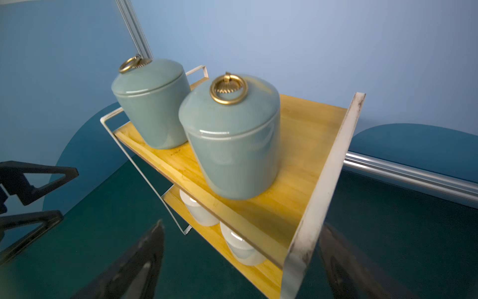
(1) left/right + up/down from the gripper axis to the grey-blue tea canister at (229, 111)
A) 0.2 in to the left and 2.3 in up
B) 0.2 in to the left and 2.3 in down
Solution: A) 0.2 in to the left and 2.3 in up
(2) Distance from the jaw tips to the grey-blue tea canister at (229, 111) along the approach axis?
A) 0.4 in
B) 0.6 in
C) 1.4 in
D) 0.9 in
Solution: C) 1.4 in
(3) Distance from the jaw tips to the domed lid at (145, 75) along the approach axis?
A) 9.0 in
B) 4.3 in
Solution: B) 4.3 in
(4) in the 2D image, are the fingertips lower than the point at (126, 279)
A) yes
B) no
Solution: B) no
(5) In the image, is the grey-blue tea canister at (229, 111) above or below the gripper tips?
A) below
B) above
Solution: B) above
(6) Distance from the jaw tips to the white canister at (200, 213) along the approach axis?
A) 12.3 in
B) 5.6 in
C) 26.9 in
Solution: B) 5.6 in
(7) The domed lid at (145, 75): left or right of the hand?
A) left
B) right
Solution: A) left
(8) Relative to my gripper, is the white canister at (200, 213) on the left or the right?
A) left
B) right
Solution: A) left
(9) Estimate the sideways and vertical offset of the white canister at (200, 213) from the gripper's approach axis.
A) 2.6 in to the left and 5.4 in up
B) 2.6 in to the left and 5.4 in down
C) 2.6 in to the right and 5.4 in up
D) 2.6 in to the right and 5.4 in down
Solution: B) 2.6 in to the left and 5.4 in down
